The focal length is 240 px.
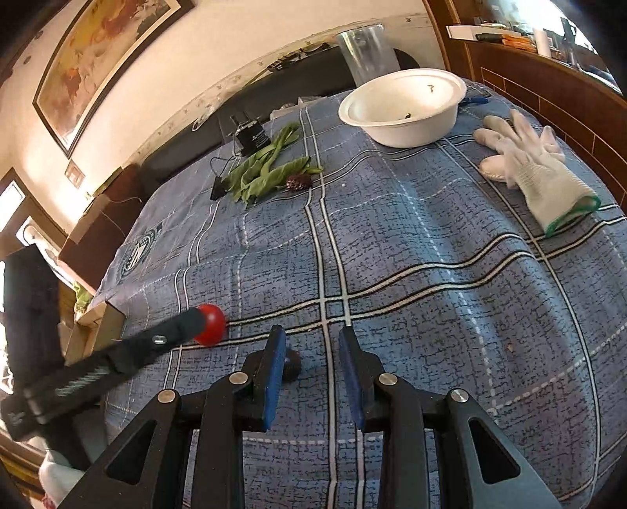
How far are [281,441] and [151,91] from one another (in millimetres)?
1913

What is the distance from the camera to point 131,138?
127.5 centimetres

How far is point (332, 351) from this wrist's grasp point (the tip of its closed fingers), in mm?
17

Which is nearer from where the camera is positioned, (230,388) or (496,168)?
(230,388)

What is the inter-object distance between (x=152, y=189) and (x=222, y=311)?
170.5cm

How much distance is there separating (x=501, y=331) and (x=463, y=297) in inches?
1.19

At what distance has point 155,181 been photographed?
53.24 inches

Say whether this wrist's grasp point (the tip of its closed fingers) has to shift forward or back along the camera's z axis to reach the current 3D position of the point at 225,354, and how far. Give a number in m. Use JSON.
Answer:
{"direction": "forward", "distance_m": 0.036}

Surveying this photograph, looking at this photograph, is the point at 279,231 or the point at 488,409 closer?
the point at 488,409

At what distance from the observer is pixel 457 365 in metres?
0.097

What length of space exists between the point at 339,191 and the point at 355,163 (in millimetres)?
48

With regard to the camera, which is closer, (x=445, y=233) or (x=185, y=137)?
(x=445, y=233)

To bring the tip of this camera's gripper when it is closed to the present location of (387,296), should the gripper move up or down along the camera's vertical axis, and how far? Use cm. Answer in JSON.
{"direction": "up", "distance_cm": 2.1}

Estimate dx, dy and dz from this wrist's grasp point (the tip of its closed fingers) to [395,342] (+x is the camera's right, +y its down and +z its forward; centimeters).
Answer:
(4.6, 0.3, -0.8)

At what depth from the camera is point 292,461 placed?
4.01 inches

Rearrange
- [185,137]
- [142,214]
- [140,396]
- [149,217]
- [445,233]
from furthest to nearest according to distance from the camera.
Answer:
[185,137], [142,214], [149,217], [140,396], [445,233]

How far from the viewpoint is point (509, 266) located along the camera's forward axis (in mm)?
104

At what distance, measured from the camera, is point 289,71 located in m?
0.888

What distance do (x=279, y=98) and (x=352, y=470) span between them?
1.299m

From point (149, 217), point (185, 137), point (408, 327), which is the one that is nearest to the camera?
point (408, 327)

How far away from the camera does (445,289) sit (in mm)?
119

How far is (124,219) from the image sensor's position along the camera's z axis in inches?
51.69

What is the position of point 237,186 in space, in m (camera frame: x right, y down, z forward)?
(-0.104, -0.121, 0.321)

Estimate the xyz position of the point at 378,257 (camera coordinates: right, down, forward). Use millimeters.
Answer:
(44, -8, 151)

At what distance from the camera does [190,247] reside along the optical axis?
0.890 feet

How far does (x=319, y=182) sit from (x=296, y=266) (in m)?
0.110

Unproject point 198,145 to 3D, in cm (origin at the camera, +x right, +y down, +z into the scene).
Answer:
(-65.2, -72.9, 116.7)
